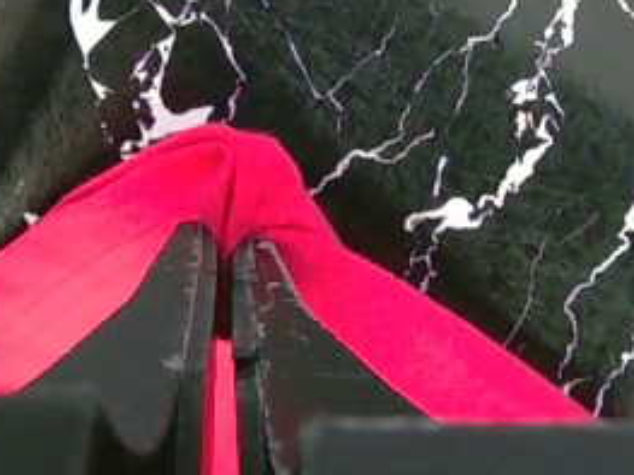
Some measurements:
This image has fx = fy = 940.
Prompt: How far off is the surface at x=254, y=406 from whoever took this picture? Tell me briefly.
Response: It's 8.4 centimeters away.

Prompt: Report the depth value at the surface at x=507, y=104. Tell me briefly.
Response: Somewhere near 26.7 centimeters.

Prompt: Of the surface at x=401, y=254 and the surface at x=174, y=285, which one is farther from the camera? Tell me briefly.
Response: The surface at x=401, y=254 is more distant.

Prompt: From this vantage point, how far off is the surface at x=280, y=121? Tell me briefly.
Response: Somewhere near 25.3 centimeters.

